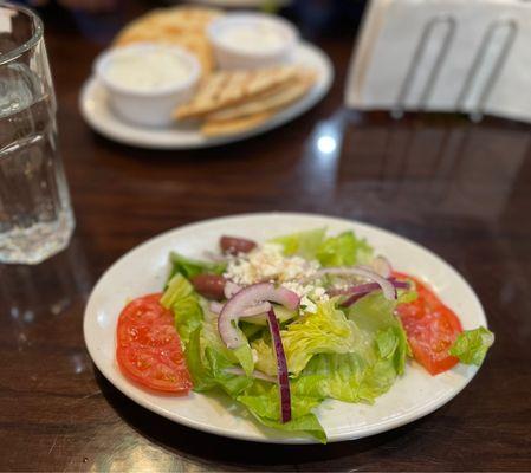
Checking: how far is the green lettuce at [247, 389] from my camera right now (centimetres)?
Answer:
around 49.2 centimetres
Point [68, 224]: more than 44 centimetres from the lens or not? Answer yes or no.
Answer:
yes
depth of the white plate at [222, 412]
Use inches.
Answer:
around 19.4 inches
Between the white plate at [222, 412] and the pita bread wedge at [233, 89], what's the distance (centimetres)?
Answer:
around 34.2 centimetres
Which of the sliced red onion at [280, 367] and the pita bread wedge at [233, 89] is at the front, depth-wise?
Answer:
the sliced red onion
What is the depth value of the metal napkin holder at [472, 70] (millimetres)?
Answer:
around 784 millimetres
